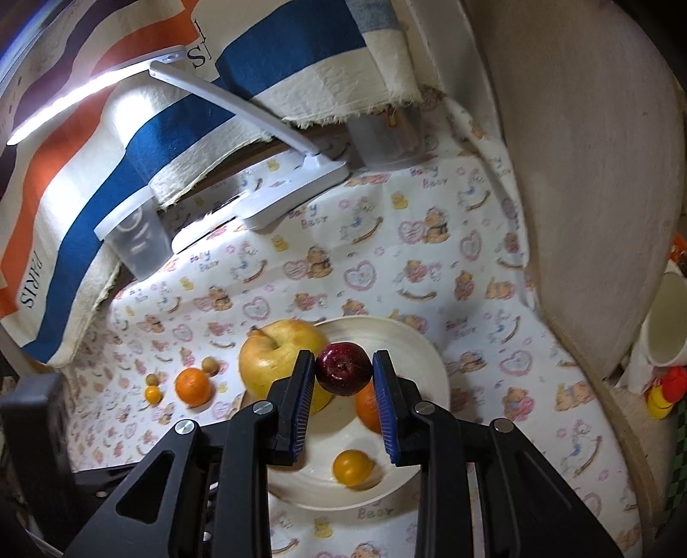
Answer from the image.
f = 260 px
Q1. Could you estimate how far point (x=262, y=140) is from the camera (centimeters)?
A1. 29.4

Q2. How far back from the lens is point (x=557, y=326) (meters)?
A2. 0.212

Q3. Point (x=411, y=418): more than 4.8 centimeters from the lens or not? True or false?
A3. true

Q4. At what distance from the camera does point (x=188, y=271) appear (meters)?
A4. 0.274

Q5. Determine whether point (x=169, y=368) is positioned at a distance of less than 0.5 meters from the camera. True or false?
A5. true

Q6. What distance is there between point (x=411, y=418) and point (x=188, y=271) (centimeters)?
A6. 29.3

